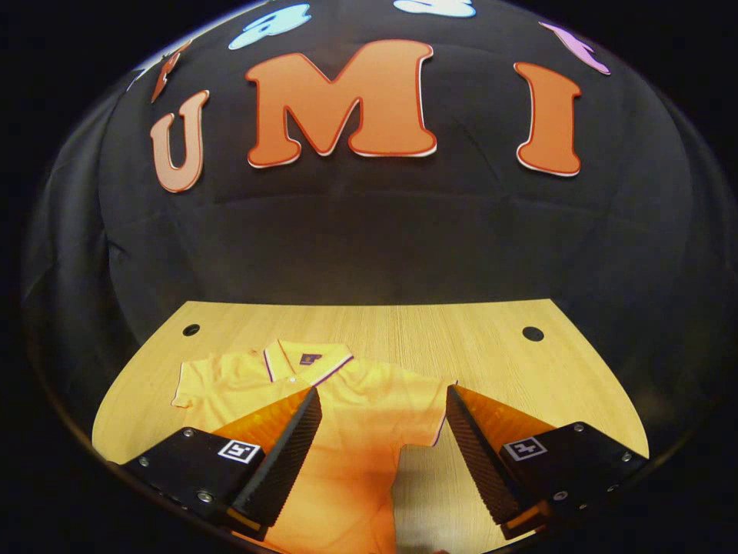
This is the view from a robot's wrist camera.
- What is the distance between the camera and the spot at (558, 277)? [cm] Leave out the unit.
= 51.2
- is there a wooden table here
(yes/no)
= yes
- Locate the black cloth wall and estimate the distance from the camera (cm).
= (385, 231), 48.9 centimeters
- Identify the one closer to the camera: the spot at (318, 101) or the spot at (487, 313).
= spot at (318, 101)
